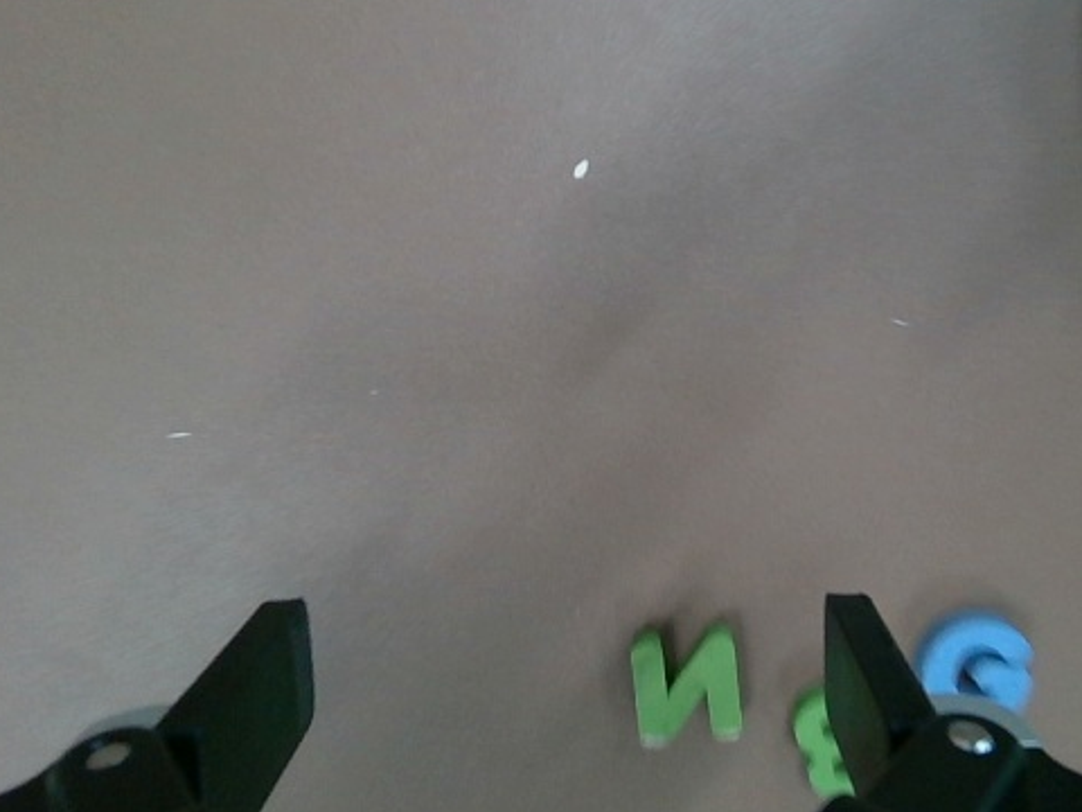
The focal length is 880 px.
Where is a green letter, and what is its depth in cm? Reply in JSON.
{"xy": [668, 702], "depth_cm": 24.9}
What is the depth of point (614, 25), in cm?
23.3
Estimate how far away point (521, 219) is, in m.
0.238
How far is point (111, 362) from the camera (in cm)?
24.0
